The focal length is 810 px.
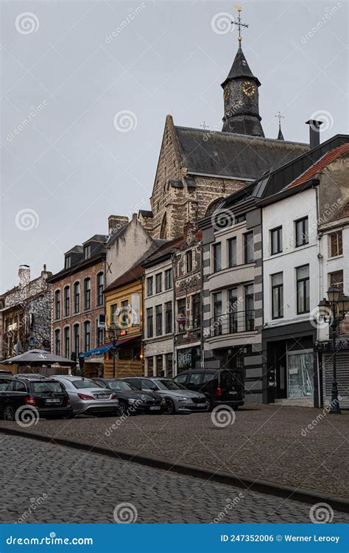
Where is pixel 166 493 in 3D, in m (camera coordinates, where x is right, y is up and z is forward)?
(-0.11, -2.76, 10.27)

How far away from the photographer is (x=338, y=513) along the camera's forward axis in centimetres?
906

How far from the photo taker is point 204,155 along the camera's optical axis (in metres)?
65.4

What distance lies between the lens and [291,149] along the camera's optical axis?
70.8 metres

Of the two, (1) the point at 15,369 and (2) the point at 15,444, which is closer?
(2) the point at 15,444

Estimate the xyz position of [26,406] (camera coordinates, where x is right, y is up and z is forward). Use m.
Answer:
(-4.58, -4.01, 24.92)

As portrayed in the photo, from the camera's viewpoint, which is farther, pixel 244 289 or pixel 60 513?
pixel 244 289

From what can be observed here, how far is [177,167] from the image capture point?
63906mm

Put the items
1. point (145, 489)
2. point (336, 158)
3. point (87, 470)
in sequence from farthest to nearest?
1. point (336, 158)
2. point (87, 470)
3. point (145, 489)

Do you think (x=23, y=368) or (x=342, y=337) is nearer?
(x=342, y=337)

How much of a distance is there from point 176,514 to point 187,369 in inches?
1435

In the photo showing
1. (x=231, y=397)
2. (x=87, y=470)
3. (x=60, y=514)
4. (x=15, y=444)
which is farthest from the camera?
(x=231, y=397)

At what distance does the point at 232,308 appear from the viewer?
41.5 m

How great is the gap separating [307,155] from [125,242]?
19.5 meters

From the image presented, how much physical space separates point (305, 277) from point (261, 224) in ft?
15.1

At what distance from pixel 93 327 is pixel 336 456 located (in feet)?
144

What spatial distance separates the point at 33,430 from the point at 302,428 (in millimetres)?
6960

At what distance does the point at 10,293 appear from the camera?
7988 centimetres

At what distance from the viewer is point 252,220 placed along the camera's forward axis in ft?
133

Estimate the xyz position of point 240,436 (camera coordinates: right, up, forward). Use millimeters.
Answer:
(1502, -3634, 18406)

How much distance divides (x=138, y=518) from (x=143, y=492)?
2.07m

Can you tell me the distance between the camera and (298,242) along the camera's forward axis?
36.9 meters

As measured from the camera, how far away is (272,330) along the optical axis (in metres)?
38.2
